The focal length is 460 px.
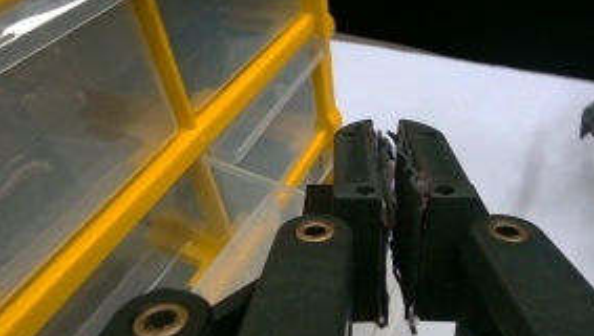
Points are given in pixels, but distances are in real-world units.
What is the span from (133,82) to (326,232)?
13.5 cm

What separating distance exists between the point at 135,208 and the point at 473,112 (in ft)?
1.445

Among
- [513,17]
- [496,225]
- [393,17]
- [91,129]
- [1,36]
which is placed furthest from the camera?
[393,17]

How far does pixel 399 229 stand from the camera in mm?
90

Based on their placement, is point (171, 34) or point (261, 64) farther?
point (261, 64)

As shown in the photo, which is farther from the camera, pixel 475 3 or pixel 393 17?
pixel 393 17

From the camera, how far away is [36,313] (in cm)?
16.4

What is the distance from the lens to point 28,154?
6.12 inches

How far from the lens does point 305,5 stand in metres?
0.283

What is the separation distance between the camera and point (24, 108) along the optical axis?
0.492 feet

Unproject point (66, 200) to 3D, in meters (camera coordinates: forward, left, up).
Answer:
(0.171, 0.081, -0.011)

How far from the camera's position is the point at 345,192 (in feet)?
0.272

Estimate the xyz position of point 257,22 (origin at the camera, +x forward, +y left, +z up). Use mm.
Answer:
(247, 21, 79)

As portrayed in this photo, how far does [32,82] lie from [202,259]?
0.504 ft

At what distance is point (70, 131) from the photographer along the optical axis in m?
0.166

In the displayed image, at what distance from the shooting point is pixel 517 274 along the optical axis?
6.2cm

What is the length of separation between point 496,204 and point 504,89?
19.7cm

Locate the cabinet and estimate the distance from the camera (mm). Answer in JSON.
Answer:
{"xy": [154, 51], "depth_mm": 185}
